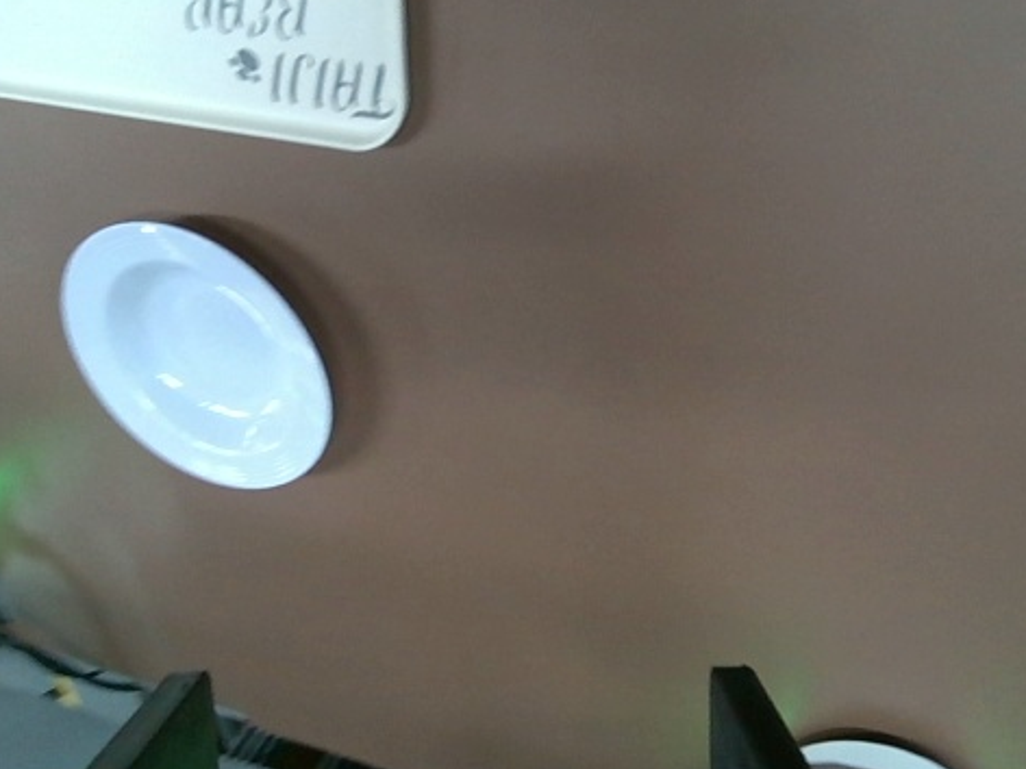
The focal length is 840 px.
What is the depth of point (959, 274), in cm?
41.8
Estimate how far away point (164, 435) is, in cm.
66.4
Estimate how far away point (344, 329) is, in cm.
57.8
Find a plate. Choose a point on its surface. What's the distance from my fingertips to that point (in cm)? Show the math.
Where the fingertips would meet: at (465, 680), depth ≈ 16.4 cm
Plate: at (194, 350), depth ≈ 62.6 cm
Forward = object depth - fingertip depth = 62.6 - 16.4 = 46.2 cm
Right of the fingertips ≈ -23.2 cm
Down from the fingertips ≈ -7.8 cm
Straight-line distance = √(forward² + right² + down²) = √(46.2² + (-23.2)² + (-7.8)²) = 52.3 cm
